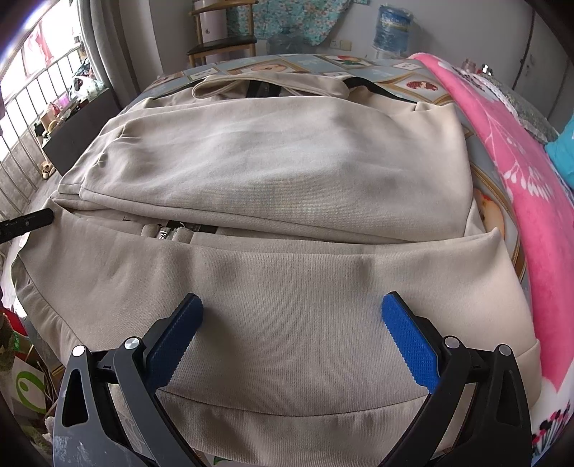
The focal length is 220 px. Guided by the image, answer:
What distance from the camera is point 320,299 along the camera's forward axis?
110mm

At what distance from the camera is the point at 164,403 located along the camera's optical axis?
0.073 meters

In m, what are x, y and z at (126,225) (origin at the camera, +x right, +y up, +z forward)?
(-0.128, 0.008, 0.134)

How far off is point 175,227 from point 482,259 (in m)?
0.215

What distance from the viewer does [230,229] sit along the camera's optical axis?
0.446 ft

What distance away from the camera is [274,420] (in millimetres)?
75

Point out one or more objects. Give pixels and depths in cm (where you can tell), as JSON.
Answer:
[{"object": "pink blanket", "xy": [509, 172]}, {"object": "beige zip jacket", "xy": [287, 172], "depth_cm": 13.5}]

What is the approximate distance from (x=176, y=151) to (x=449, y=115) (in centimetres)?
29.1

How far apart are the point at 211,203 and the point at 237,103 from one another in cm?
14.2

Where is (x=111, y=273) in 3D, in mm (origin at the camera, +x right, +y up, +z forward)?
(-123, -26, 111)

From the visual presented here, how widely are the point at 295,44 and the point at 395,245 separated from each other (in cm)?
174.8

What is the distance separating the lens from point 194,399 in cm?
7.7

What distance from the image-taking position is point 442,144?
0.547 ft

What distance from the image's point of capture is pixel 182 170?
0.504 ft

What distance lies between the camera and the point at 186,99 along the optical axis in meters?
0.256

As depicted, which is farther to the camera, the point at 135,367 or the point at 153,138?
the point at 153,138

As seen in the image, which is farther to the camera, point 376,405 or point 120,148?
point 120,148

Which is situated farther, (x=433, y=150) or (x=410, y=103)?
(x=410, y=103)
